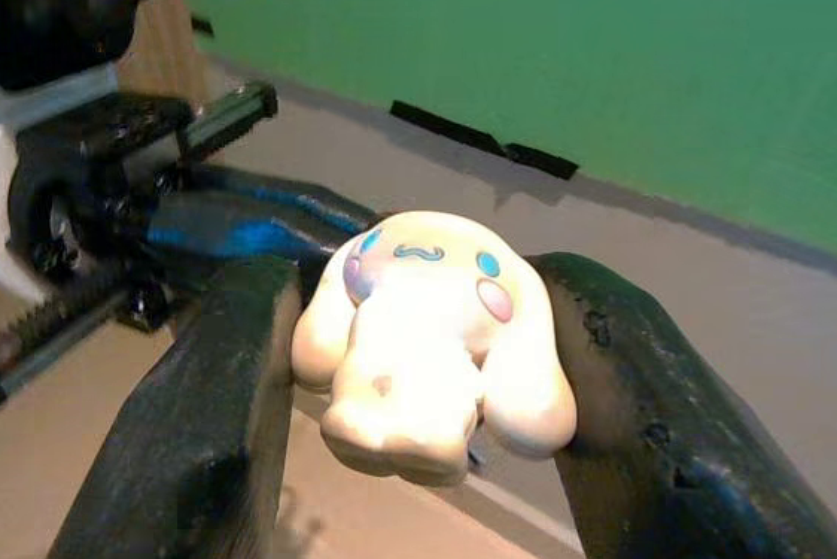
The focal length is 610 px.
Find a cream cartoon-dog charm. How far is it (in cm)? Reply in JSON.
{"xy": [425, 327], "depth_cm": 8.0}
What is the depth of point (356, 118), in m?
0.58
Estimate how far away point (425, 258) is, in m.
0.09
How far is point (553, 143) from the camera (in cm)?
45.6
